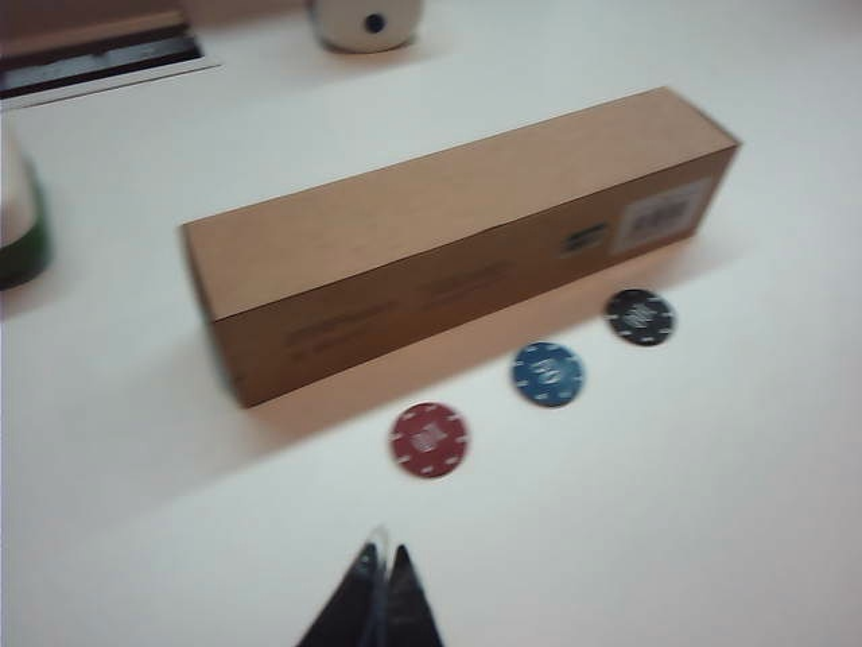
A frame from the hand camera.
If the gripper swept sideways toward the black chip at (640,316), which of its sides, left or right, would the gripper reach first, as seen from the camera?
(A) right (B) left
=> (B) left
Would the centre of the photo get closer to the black chip at (640,316) if the black chip at (640,316) were nudged slightly leftward?
(A) yes (B) no
=> (A) yes
